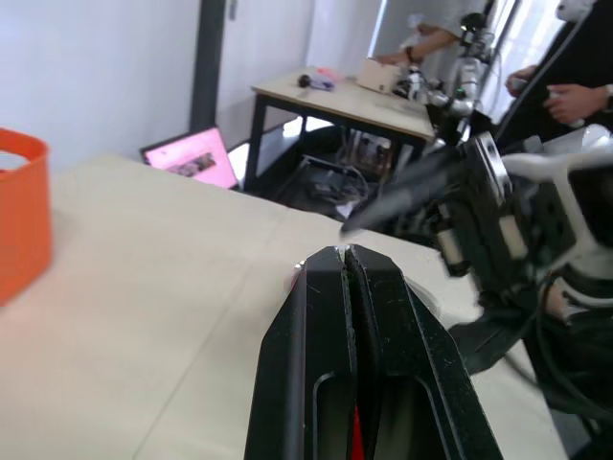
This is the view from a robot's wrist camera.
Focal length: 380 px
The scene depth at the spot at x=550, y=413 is 416 millimeters.
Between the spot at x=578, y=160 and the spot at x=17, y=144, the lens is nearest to the spot at x=578, y=160.
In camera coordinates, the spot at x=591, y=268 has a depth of 226 millimeters.
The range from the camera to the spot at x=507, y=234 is 172 millimeters.
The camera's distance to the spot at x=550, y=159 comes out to 170 millimeters.
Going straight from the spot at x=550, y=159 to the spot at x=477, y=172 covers 34 millimeters.
